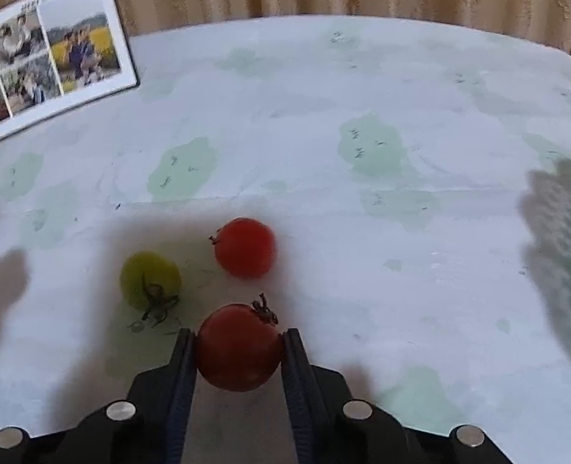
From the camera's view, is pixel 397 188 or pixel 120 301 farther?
pixel 397 188

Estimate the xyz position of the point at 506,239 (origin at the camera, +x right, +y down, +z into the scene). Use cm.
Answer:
(11.8, 0.3, 17.3)

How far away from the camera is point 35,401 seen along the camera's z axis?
125 millimetres

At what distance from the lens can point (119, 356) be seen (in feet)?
0.468

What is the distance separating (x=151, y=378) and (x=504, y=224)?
186 millimetres

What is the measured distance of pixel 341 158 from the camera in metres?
0.228

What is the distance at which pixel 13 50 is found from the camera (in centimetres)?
28.1

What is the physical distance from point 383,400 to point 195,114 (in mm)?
246

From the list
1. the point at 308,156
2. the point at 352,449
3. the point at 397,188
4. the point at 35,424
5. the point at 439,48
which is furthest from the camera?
the point at 439,48

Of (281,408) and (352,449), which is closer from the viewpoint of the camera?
(352,449)

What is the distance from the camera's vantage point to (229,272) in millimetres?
165

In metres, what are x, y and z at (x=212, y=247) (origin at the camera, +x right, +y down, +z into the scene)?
(-0.036, 0.008, 0.184)

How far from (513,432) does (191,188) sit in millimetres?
209

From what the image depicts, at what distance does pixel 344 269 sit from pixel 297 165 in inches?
3.25

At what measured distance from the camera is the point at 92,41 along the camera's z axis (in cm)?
31.2

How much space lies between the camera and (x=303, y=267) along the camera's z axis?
171 millimetres

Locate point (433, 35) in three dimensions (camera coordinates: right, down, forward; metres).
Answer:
(0.182, -0.230, 0.376)

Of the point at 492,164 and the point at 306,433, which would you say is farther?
the point at 492,164

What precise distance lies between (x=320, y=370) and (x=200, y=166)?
169 mm

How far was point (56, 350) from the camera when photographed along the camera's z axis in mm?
144

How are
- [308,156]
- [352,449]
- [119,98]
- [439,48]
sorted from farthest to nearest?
1. [439,48]
2. [119,98]
3. [308,156]
4. [352,449]

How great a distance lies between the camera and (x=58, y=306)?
0.162 metres

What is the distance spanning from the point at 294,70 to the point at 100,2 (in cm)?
21.2
